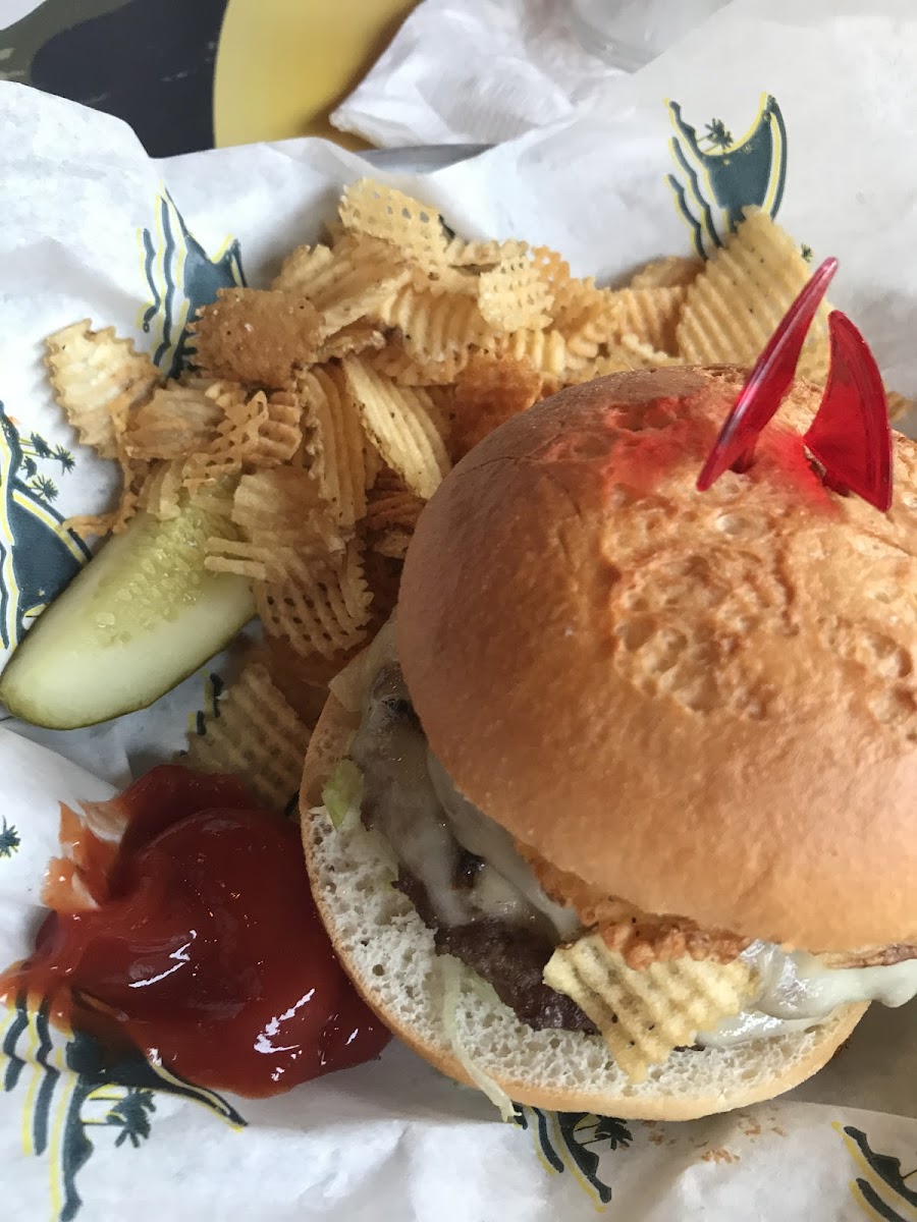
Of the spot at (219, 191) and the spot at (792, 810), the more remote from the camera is the spot at (219, 191).
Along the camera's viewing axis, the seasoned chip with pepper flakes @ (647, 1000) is 0.29 m out.
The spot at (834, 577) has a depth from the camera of 0.26 m.
